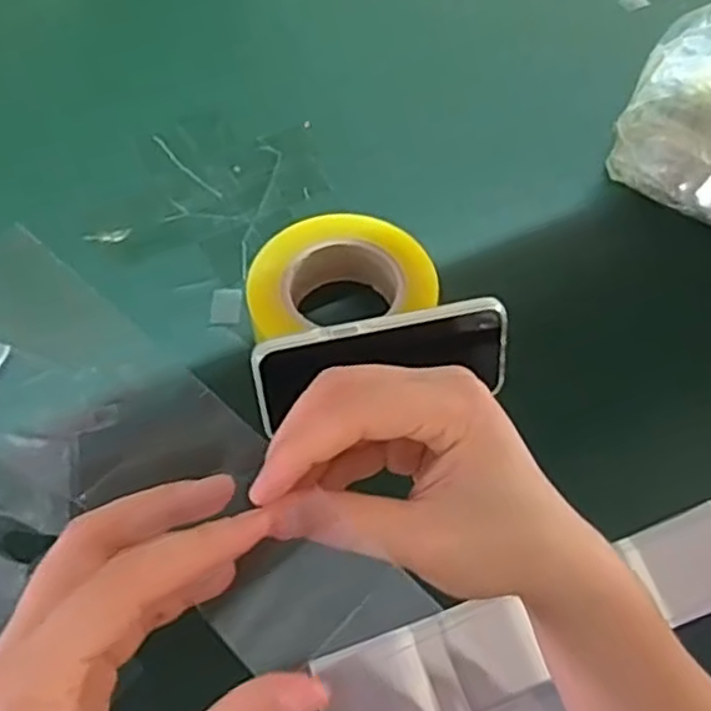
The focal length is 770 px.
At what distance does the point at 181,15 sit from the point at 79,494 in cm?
63.6

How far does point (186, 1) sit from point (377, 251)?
1.665 feet

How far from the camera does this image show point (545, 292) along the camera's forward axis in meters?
0.841

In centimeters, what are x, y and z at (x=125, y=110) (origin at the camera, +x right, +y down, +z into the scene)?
(-25.6, -27.8, 88.3)

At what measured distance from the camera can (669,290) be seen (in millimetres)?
736

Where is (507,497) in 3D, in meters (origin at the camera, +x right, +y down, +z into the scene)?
(0.052, 0.048, 0.256)

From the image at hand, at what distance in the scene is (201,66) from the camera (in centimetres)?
91.0

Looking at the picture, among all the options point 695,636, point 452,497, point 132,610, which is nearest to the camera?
point 132,610

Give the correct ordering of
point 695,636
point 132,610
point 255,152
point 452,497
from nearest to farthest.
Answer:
point 132,610
point 452,497
point 255,152
point 695,636

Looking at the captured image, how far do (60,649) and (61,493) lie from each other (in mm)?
250

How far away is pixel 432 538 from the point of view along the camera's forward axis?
0.259 meters

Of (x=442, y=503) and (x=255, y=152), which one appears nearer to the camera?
(x=442, y=503)

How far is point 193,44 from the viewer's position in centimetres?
90.0

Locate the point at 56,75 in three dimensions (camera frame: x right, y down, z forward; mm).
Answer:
(-319, -304, 850)

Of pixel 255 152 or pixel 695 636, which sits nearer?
pixel 255 152

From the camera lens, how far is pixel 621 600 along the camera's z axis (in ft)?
0.901

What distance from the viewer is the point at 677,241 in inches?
27.85

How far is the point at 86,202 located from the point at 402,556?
72.8 cm

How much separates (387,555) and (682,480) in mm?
627

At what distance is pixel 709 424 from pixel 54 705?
69.4cm

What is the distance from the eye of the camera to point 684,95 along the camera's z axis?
614mm

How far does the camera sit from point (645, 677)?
0.284 meters
